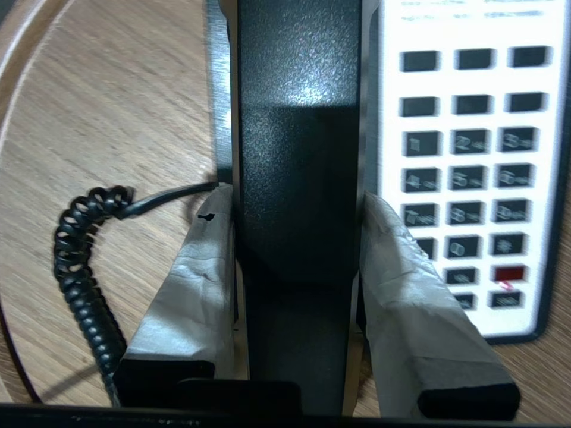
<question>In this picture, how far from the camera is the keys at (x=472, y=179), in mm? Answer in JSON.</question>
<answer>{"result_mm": 177}</answer>
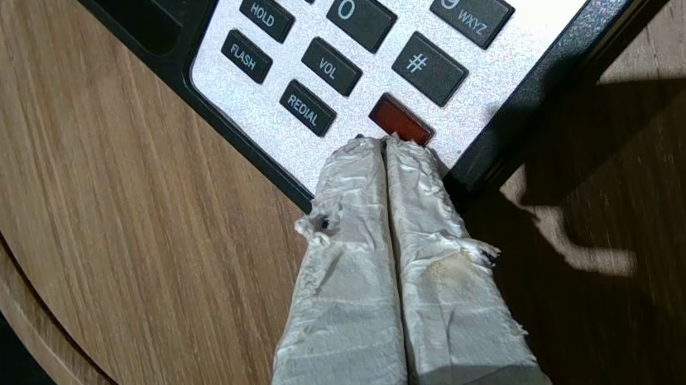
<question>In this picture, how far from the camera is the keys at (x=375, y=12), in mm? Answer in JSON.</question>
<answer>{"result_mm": 113}</answer>
